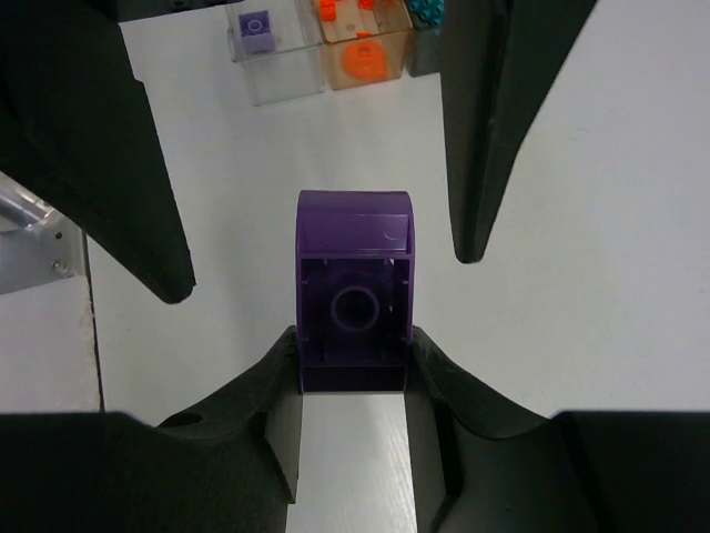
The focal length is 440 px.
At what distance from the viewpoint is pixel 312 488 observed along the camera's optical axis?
330mm

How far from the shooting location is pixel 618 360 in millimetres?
357

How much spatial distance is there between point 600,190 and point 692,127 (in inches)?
4.87

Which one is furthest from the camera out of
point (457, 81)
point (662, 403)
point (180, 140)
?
point (180, 140)

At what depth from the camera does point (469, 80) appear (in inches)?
3.59

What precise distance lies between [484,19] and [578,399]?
1.132 ft

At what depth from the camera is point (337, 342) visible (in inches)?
5.03

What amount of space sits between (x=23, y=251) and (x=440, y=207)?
0.37m

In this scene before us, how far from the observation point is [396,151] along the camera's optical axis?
1.365 feet

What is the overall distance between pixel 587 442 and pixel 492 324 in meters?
0.34

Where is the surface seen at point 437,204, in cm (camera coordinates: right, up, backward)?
(7.1, 5.9, -40.0)

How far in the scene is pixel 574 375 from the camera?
0.35 metres

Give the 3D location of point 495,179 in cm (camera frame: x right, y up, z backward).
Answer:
(3.1, 2.1, -10.1)

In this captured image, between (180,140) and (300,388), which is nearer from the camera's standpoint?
(300,388)

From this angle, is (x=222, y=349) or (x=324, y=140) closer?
(x=222, y=349)

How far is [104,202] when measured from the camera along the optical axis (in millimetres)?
94

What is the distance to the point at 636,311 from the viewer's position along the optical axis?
0.37 m
